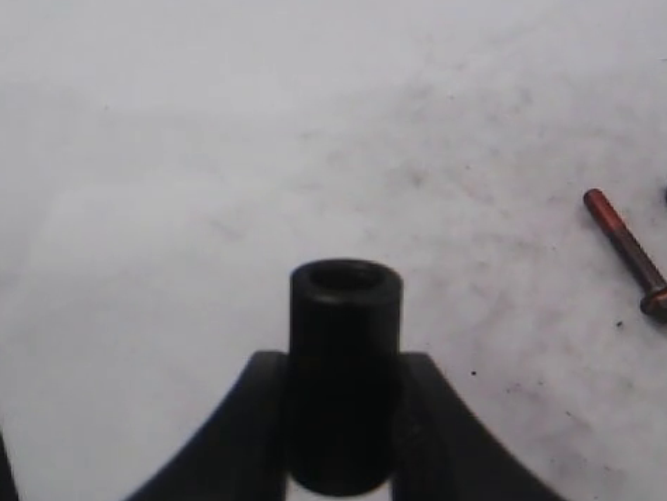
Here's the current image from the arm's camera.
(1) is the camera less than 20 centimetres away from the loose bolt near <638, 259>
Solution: no
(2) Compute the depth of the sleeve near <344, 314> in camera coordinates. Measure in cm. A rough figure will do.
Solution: 11 centimetres
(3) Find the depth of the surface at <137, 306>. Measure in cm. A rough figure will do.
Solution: 35 centimetres
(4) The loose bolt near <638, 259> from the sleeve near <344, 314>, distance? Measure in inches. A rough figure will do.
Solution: 10 inches
